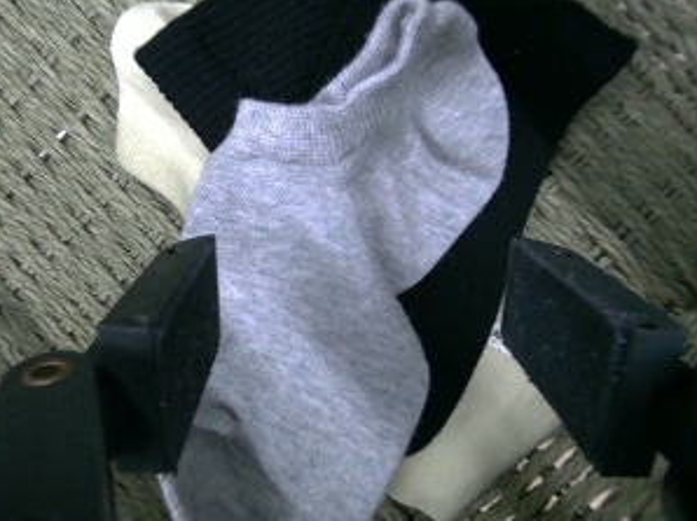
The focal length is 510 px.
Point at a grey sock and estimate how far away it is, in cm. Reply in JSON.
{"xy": [349, 178], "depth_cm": 12.7}
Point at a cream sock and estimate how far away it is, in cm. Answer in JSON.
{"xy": [162, 153], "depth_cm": 16.1}
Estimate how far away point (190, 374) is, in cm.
8.1
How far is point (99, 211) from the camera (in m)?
0.18
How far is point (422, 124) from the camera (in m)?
0.14
